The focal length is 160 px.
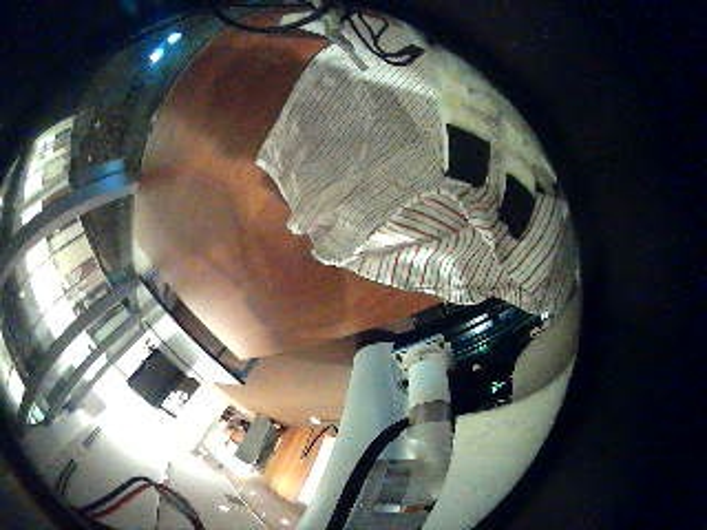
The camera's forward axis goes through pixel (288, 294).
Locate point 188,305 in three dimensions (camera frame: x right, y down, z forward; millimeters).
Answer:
(-336, 41, 508)

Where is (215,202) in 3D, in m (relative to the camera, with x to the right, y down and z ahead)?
(-0.125, -0.158, 0.247)

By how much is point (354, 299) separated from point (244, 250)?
0.206 meters

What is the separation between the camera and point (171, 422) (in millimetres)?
3825

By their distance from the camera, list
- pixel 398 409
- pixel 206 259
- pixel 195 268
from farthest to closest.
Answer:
pixel 398 409 → pixel 195 268 → pixel 206 259

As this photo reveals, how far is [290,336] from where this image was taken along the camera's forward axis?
1.217 ft

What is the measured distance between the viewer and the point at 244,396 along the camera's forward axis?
402.6cm

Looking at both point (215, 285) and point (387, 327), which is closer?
point (215, 285)

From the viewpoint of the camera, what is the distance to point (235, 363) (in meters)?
2.840

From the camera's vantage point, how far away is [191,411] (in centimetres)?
465.5

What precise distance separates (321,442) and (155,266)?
4.519 m

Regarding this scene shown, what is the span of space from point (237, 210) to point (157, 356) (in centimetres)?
510.7

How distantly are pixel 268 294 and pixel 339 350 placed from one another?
1354mm

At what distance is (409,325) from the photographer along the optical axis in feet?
3.247

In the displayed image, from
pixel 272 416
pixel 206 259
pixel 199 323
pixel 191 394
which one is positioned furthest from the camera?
pixel 191 394

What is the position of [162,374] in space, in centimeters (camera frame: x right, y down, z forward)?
(-340.0, 218.7, 349.9)

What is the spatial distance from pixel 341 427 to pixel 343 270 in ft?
3.392

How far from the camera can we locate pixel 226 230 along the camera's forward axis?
27.4 centimetres

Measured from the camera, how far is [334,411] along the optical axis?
242.4 centimetres

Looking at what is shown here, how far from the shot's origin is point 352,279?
0.234m

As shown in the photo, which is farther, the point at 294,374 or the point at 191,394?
the point at 191,394

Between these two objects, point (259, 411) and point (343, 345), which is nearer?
point (343, 345)

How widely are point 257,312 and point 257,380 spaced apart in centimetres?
295.1
